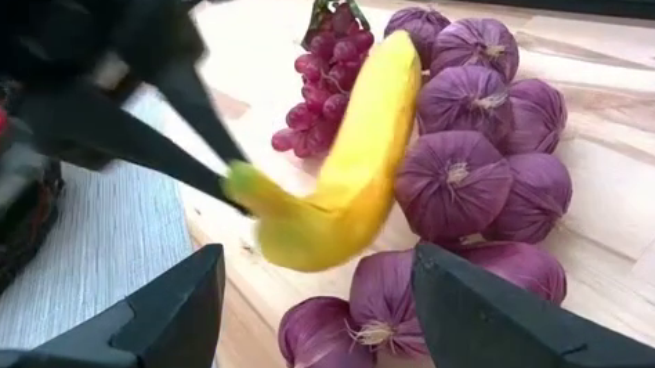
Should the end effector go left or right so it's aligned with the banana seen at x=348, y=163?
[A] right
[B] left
A
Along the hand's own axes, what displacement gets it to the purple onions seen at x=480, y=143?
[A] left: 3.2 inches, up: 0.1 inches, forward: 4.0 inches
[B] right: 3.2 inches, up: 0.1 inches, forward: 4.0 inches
B
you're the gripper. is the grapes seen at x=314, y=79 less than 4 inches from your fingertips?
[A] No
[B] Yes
A
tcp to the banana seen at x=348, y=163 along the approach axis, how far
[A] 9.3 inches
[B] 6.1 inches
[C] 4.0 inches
C
